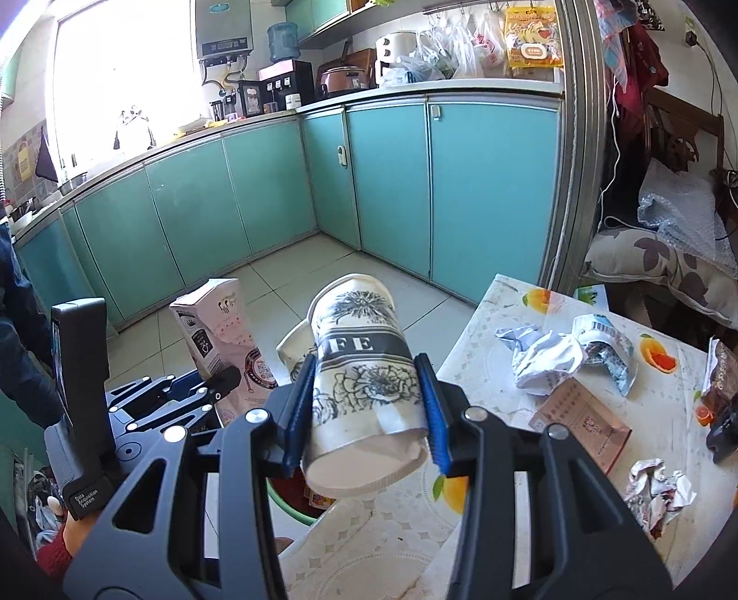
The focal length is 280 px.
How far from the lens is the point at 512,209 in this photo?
683mm

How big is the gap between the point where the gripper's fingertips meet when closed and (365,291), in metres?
0.04

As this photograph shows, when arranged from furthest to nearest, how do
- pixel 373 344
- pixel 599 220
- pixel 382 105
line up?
pixel 382 105, pixel 599 220, pixel 373 344

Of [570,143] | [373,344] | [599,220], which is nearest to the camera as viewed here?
[373,344]

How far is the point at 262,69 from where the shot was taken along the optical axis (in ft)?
4.25

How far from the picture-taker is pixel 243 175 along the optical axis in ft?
4.02

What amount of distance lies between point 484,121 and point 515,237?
0.33 m

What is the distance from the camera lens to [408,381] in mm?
95

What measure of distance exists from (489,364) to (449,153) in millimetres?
708

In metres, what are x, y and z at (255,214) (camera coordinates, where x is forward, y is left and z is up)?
(1.360, 0.582, 0.386)

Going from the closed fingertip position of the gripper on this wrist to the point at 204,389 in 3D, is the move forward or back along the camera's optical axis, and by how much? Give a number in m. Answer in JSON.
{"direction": "forward", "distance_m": 0.038}

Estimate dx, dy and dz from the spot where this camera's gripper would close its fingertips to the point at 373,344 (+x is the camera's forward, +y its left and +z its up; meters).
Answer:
(-0.025, -0.001, 0.016)

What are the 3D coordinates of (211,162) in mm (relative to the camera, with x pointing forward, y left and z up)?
(1091, 735, 594)

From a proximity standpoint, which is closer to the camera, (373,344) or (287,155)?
(373,344)

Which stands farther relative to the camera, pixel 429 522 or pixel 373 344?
pixel 429 522

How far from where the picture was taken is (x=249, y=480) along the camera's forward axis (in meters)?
0.05

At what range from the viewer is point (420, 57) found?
0.80m

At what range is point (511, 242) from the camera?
73.0 cm

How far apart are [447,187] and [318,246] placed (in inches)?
34.08

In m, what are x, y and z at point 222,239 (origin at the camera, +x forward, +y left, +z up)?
(1.293, 0.735, 0.253)

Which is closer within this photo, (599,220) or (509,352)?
(509,352)

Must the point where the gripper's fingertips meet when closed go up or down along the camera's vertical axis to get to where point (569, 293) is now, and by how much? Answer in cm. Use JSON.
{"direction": "up", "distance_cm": 2.9}

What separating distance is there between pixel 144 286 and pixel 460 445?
1.52 meters

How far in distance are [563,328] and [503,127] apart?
572 millimetres

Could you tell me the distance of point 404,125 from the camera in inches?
32.31

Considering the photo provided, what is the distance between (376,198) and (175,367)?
1042 mm

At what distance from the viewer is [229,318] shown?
0.647ft
